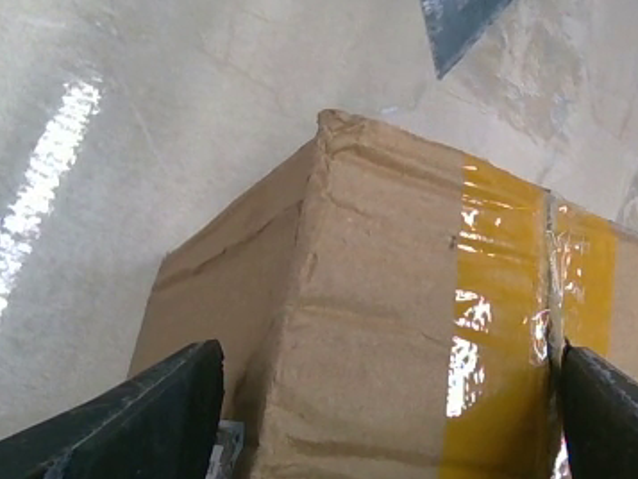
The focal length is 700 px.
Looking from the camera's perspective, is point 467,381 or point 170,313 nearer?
point 467,381

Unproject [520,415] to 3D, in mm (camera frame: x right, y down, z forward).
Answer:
(40, 35, 134)

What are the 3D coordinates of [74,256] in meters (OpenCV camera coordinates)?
(-0.079, 0.006, 0.242)

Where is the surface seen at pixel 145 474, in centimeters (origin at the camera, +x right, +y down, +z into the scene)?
(-2.6, 3.6, 11.1)

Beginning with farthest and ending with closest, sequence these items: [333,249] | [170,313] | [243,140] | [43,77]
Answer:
1. [243,140]
2. [43,77]
3. [170,313]
4. [333,249]

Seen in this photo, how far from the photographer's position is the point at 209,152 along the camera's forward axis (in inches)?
10.70

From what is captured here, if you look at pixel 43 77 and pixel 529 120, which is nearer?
pixel 43 77

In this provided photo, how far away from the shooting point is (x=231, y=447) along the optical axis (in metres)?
0.126

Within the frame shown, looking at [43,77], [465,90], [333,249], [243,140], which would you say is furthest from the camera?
[465,90]

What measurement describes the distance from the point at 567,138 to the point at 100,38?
236 millimetres

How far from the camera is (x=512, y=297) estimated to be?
0.139 meters

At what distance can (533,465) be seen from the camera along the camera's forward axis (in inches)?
5.21

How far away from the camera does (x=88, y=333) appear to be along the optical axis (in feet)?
0.783

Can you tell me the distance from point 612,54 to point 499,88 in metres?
0.104

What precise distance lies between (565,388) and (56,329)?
166 mm

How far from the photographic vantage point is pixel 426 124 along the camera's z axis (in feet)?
1.056

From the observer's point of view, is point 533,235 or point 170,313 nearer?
point 533,235

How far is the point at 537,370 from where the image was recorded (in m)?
0.138

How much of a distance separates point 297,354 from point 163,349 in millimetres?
98

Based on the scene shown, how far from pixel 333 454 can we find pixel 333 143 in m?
0.057

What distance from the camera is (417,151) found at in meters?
0.139

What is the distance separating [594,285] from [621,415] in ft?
0.182

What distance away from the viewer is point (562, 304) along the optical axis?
144mm
